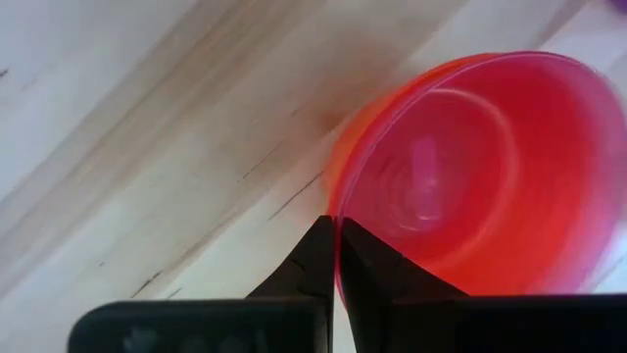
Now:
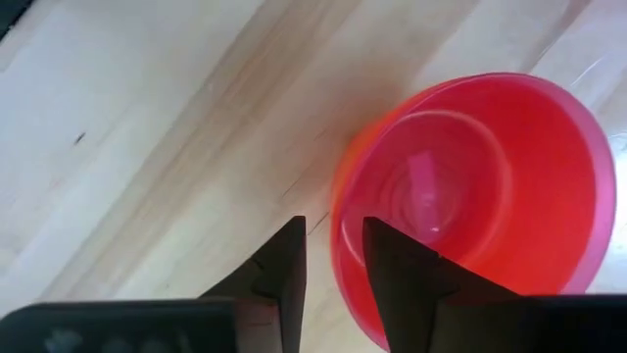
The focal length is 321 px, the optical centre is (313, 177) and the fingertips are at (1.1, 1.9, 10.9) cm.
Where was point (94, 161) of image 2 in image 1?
[20, 108]
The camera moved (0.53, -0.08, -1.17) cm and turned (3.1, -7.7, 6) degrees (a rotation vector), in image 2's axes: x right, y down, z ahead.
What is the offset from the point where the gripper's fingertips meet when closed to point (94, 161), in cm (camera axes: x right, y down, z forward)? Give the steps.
Match in image 1: (20, 108)
Lens distortion: small
Corrected for the turn = (20, 108) rotated by (-3.1, 7.7, -6) degrees = (89, 157)
Shift in x = 89 - 94 = -5 px, too small to triangulate
Estimated depth ~ 13.8 cm
Right of the camera = (x - centre x) * depth / focal length = (94 - 313) * 13.8 / 321 = -9.4 cm
Down from the camera = (y - centre y) * depth / focal length = (161 - 177) * 13.8 / 321 = -0.7 cm
From the fingertips = (right, down, depth) - fingertips = (-9.4, -0.7, 13.8) - (1.1, 1.9, 10.9) = (-10.5, -2.6, 2.9) cm
Would closing now pinch that exact spot? no
